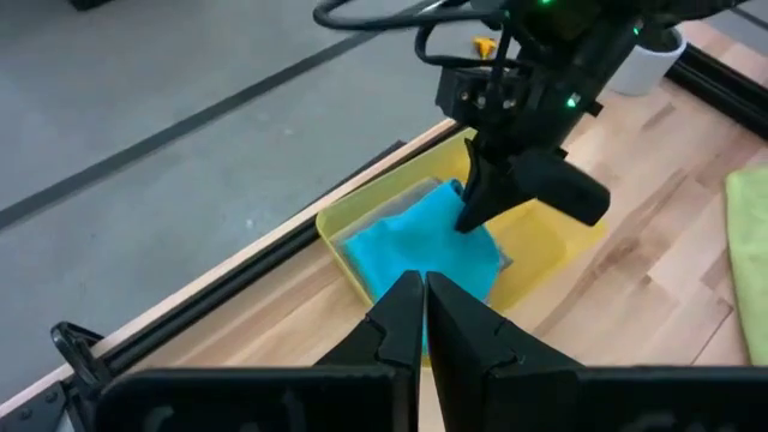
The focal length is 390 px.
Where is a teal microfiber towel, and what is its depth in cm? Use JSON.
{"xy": [412, 240], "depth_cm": 38.1}
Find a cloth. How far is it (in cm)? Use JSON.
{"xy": [745, 181], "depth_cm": 50.8}
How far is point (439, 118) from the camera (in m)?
1.652
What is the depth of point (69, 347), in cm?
34.0
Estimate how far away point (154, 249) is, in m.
1.314
